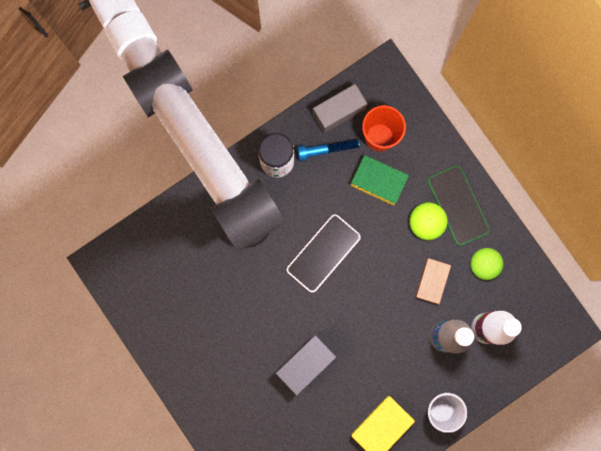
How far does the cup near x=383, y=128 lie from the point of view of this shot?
Along the camera's viewing axis, the cup near x=383, y=128 is 197 cm out.

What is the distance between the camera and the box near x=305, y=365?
Along the camera's viewing axis, the box near x=305, y=365 is 187 cm out.

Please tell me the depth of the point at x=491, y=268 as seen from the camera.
In this image, the depth of the point at x=491, y=268 is roughly 189 cm.

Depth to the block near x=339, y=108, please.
The camera is separated from the block near x=339, y=108 by 192 cm.

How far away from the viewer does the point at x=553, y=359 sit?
From the look of it, the point at x=553, y=359 is 192 cm from the camera.

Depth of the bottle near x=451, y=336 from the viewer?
The distance between the lens and the bottle near x=451, y=336 is 175 cm.

